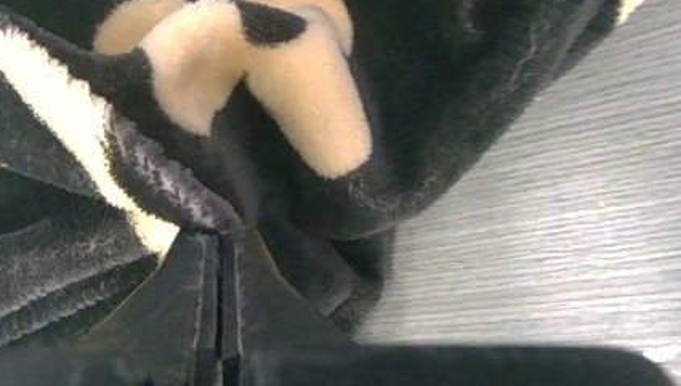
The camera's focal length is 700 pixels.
### I need to know: is the spot at (370, 24) nearer the camera than the spot at (185, 140) is?
[1] No [2] Yes
1

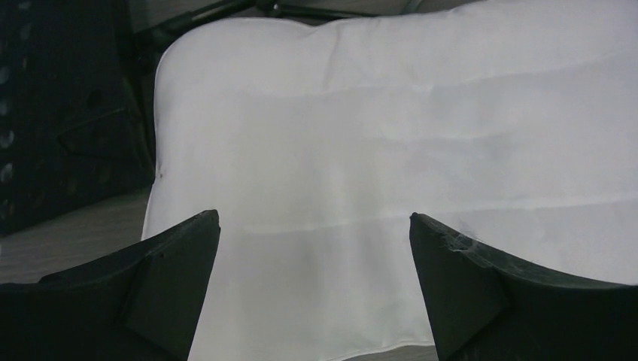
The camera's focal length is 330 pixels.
### I need to know: is the spot at (338, 129) nearer the camera than the spot at (92, 241) is?
[1] Yes [2] No
1

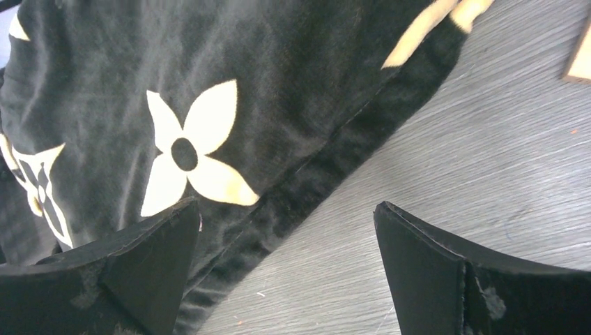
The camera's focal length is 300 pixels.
### I need to know: is the spot at (304, 75) nearer the camera than the spot at (43, 61) is?
[1] Yes [2] No
1

